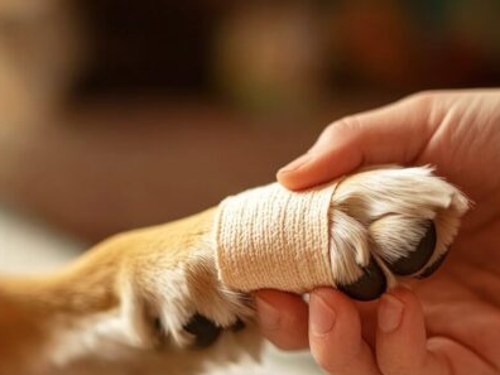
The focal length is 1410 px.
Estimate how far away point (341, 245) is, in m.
0.506
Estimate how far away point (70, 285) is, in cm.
62.3
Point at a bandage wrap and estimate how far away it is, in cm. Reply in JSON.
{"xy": [274, 239], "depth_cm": 51.6}
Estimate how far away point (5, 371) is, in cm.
63.6
